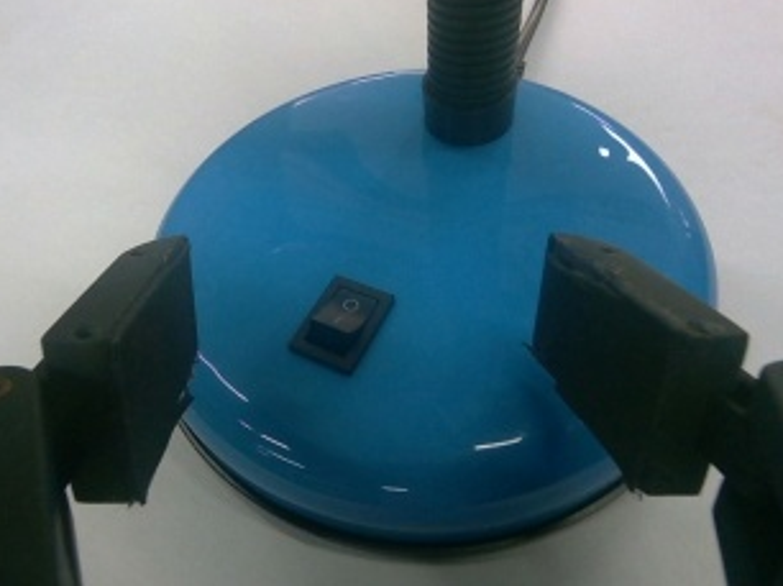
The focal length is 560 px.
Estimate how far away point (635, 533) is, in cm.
11.0
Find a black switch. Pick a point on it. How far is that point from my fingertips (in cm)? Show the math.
Where the fingertips would meet: at (370, 310), depth ≈ 11.2 cm
Black switch: at (341, 323), depth ≈ 11.8 cm
Forward = object depth − fingertip depth = 11.8 − 11.2 = 0.6 cm
Right of the fingertips ≈ -0.6 cm
Down from the fingertips ≈ 0.3 cm
Distance = √(forward² + right² + down²) = √(0.6² + (-0.6)² + 0.3²) = 0.9 cm
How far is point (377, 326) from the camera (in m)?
0.12
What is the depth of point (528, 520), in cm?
10.8
